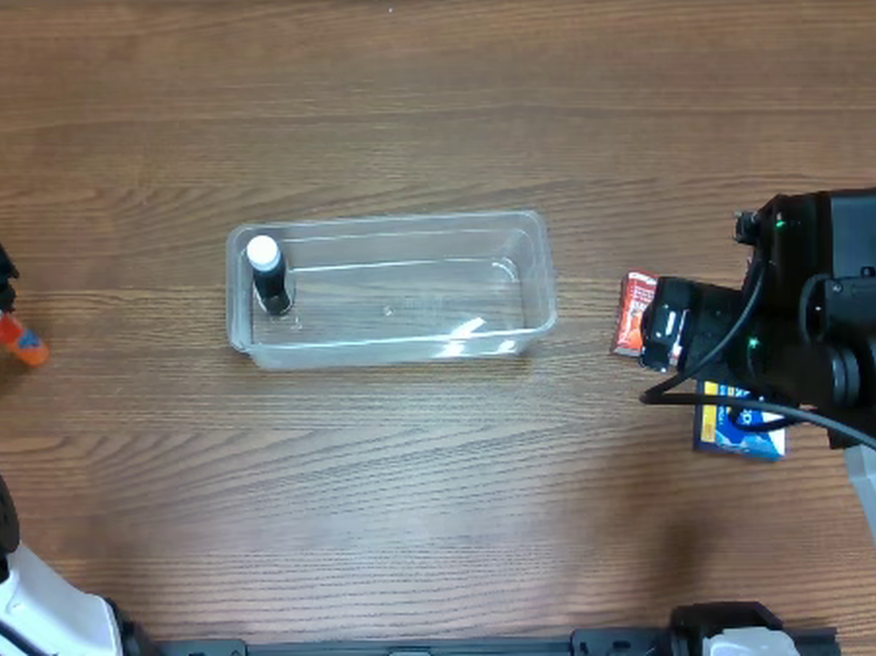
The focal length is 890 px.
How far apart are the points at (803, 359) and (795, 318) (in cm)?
7.9
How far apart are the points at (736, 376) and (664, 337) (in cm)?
5.4
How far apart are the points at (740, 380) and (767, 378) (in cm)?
5.0
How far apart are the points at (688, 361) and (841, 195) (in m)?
0.163
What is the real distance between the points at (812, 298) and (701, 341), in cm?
10.6
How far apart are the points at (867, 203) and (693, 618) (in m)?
0.367
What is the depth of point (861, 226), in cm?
48.4
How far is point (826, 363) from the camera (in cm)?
44.3
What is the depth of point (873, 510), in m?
0.447
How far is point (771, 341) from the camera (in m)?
0.543
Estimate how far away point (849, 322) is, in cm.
44.8
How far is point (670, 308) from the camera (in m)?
0.627
